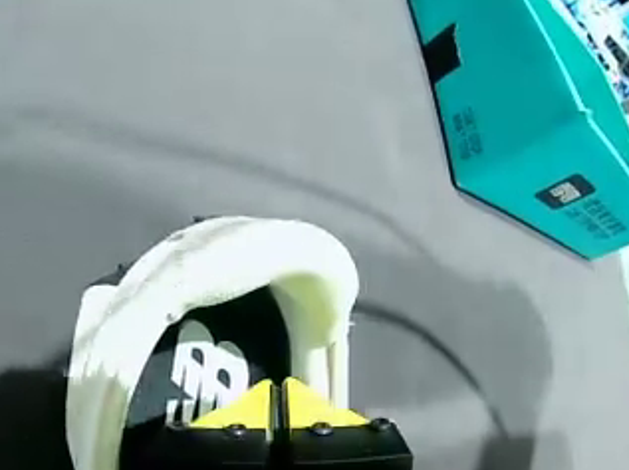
**Checking: how far is the surface at column 219, row 24 from my camera right now?**
27.5 cm

**If you stretched a string from the surface at column 477, row 64 straight to the surface at column 451, row 141, how long would it be?**
8.3 cm

**For this image, determine the depth of the surface at column 223, row 359.**
11.7 cm

**How far is the surface at column 449, row 258 from where the picture was taken?**
32.9 cm

**How far apart, point to point, are the surface at column 219, row 24 and the surface at column 508, row 298?**
34.3 cm

**Estimate the true distance between the surface at column 499, row 147 and the surface at column 223, row 359.**
30.4 cm

